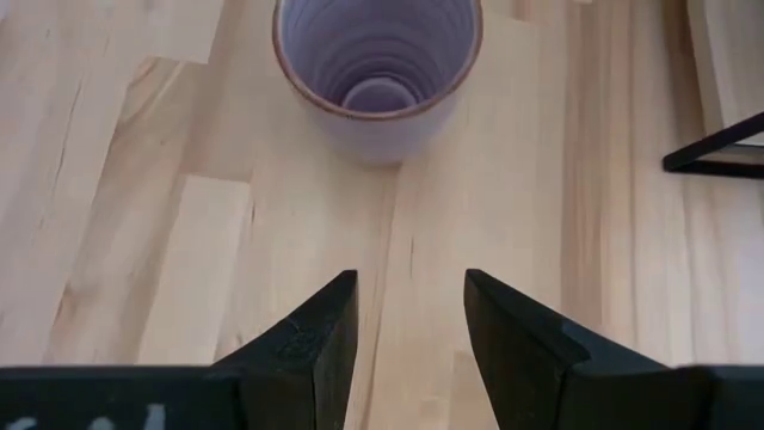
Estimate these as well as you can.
Is the gap between the fingertips and the lavender mug located at (x=375, y=55) smaller than 9 in? Reply YES or NO. YES
